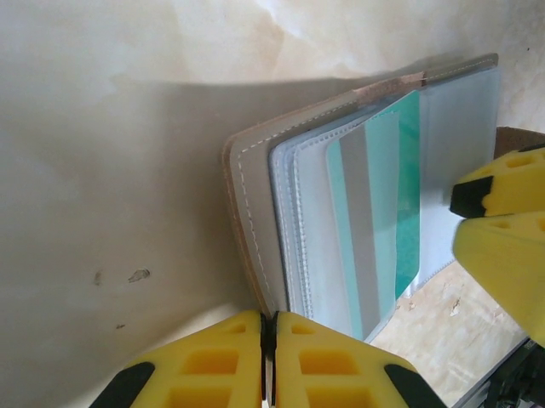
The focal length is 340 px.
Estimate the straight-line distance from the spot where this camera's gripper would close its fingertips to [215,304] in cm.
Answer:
1.9

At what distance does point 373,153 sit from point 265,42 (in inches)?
1.81

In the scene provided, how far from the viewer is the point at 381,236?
11.9cm

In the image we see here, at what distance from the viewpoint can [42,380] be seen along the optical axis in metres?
0.077

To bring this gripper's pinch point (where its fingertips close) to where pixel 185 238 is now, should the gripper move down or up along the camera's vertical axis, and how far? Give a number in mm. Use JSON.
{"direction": "up", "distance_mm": 26}

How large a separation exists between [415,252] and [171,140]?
11.4 centimetres

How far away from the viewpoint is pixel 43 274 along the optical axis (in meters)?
0.072

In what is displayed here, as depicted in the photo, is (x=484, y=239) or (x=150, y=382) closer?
(x=150, y=382)

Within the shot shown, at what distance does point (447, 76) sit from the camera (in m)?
0.140

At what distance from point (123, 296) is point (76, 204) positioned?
2.6 centimetres

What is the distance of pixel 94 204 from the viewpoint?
7.5cm

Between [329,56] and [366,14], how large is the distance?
0.073 ft

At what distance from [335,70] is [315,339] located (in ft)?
0.270

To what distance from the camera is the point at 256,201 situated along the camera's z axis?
84mm

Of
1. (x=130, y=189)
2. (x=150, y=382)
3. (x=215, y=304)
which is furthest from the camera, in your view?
(x=215, y=304)

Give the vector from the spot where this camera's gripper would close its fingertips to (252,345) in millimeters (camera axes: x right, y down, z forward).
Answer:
(-4, -5, -23)

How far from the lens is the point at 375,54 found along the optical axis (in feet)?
0.387

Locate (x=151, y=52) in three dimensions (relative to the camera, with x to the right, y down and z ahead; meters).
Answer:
(-0.026, -0.035, 0.074)

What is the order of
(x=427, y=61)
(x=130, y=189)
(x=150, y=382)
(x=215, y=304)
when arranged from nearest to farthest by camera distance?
(x=150, y=382), (x=130, y=189), (x=215, y=304), (x=427, y=61)

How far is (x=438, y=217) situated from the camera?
152mm

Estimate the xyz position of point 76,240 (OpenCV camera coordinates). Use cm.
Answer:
(-4.2, 0.7, 7.4)

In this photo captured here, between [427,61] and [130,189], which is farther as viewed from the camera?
[427,61]

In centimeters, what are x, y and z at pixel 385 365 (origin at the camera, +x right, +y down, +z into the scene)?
(2.2, 3.0, 6.2)

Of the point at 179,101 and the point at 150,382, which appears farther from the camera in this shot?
the point at 179,101

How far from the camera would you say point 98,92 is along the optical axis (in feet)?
0.230

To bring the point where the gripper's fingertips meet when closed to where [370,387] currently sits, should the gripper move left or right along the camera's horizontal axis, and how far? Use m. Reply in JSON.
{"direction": "right", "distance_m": 0.017}

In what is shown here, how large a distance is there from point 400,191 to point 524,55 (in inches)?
5.83
